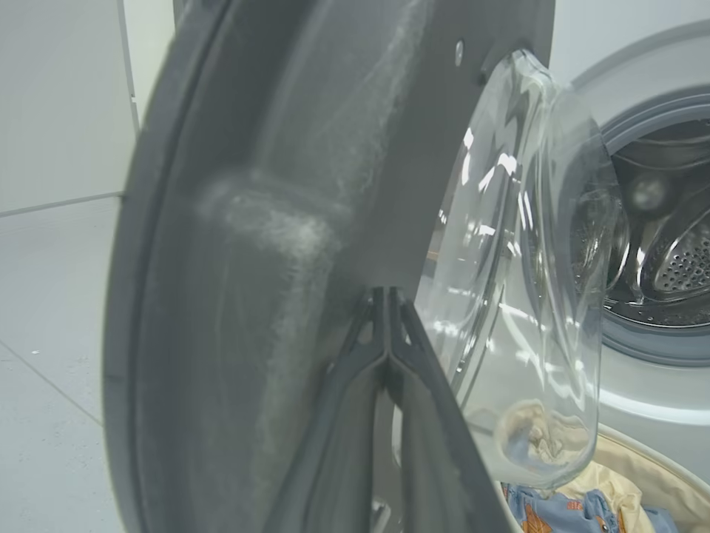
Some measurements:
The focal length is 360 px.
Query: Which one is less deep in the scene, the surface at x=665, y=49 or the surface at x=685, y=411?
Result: Between the surface at x=685, y=411 and the surface at x=665, y=49, the nearer to the camera turns out to be the surface at x=665, y=49.
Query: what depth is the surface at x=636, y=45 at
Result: In camera coordinates, the surface at x=636, y=45 has a depth of 0.338m.
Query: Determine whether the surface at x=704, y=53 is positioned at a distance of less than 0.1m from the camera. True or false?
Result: False.
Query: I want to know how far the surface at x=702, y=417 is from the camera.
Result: The distance from the camera to the surface at x=702, y=417 is 0.434m.
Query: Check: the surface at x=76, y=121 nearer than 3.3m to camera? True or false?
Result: True.
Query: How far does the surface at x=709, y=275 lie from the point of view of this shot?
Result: Measured from the camera, the surface at x=709, y=275 is 0.658m away.
